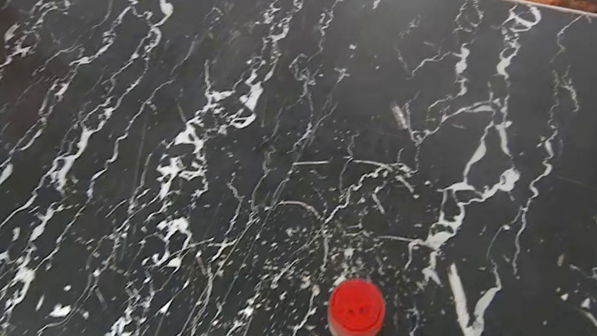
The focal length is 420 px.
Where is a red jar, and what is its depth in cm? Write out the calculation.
Location: (356, 313)
Edge pixels: (328, 309), (383, 318)
Size in pixels = sqrt((383 - 328)^2 + (318 - 309)^2) = 56 px
Actual size ≈ 3.3 cm
Depth = focal length * actual size / size in pixels = 420 * 3.3 / 56 = 24.8 cm
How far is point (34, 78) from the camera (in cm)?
43.5
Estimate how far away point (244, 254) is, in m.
0.316
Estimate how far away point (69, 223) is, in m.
0.351
